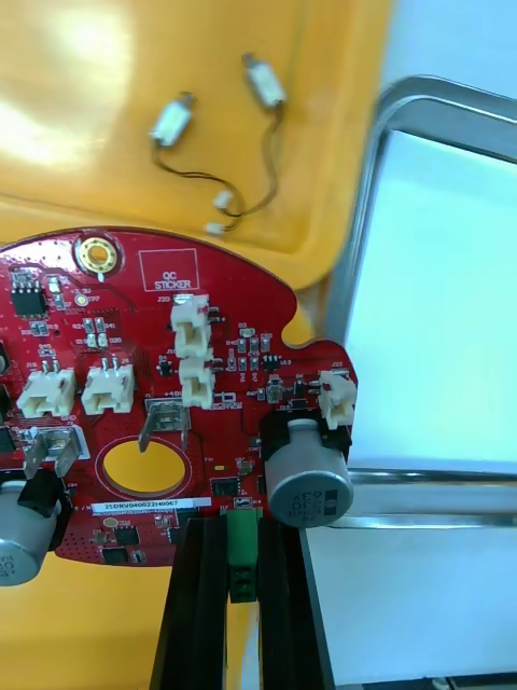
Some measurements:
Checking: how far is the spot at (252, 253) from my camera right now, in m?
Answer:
0.176 metres
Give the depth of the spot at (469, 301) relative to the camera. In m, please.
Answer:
0.278 metres
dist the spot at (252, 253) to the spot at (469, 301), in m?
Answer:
0.176 metres
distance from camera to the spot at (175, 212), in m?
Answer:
0.227 metres
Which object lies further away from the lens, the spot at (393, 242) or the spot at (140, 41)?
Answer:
The spot at (393, 242)
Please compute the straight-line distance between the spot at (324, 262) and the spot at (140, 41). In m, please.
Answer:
0.145 metres
